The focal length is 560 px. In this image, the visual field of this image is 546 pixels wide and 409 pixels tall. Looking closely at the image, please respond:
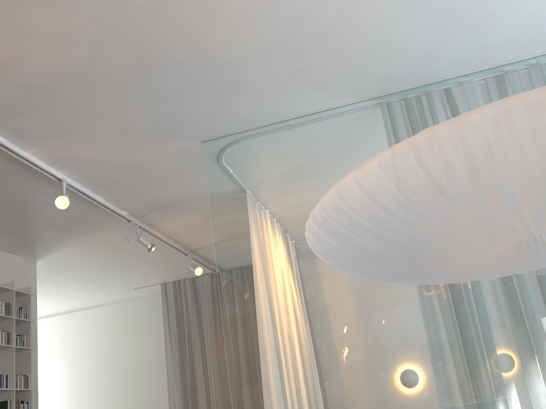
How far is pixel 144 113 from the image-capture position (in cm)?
322

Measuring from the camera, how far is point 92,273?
5881 millimetres

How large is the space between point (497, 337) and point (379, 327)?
59cm

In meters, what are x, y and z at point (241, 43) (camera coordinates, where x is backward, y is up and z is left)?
(-2.76, 0.77, 0.15)

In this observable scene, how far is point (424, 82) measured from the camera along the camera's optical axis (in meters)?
3.31

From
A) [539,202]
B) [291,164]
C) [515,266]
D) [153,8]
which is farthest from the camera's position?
[291,164]

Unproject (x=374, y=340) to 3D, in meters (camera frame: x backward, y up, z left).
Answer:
(-2.94, -0.72, -0.54)

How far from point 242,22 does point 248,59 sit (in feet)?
0.93

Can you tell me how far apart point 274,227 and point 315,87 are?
2.72 ft

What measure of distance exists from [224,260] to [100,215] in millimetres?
1605

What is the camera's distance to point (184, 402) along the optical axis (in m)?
6.06

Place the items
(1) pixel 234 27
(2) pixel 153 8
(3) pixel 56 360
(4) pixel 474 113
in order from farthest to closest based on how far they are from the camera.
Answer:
(3) pixel 56 360, (1) pixel 234 27, (2) pixel 153 8, (4) pixel 474 113

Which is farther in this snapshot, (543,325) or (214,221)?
(214,221)

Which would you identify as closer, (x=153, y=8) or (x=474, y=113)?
(x=474, y=113)

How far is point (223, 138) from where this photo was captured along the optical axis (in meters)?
3.57

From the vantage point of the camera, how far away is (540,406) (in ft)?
8.64

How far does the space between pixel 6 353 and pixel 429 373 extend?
3302 mm

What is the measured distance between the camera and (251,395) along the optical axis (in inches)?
119

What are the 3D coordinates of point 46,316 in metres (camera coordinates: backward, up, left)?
(-7.27, -1.45, 2.91)

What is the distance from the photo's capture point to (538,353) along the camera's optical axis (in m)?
2.71

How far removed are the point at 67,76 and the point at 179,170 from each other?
124 cm

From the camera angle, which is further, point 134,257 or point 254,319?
point 134,257

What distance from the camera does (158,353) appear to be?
672 cm
